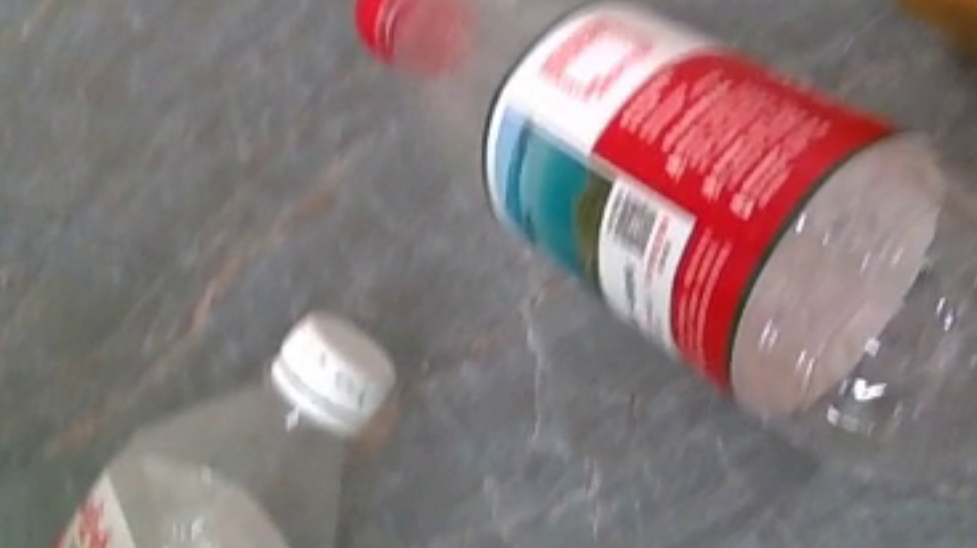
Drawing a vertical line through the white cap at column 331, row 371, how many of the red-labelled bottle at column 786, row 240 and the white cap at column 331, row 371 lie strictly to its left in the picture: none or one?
none
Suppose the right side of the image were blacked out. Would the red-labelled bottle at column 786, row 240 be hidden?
yes
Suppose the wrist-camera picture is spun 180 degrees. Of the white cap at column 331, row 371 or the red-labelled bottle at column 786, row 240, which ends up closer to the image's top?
the white cap
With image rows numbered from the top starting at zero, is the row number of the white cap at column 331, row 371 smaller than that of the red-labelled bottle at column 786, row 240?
no
